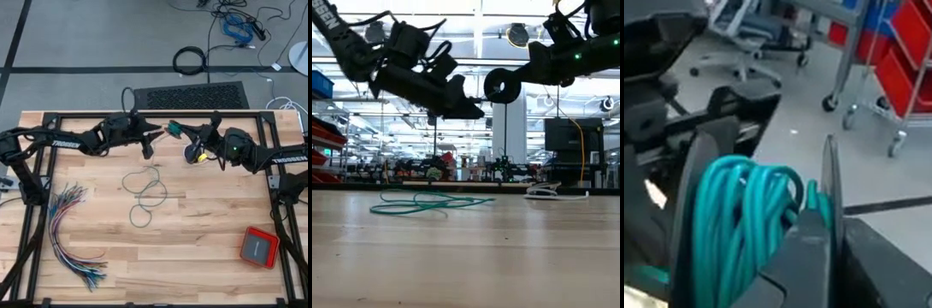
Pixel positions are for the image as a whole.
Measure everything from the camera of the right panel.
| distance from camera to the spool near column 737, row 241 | 11.6 cm. |
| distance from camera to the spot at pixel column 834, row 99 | 350.9 cm. |
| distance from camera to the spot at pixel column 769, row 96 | 27.3 cm. |
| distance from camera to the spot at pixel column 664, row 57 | 22.3 cm. |
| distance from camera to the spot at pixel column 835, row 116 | 351.3 cm. |
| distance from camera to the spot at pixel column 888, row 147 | 320.6 cm. |
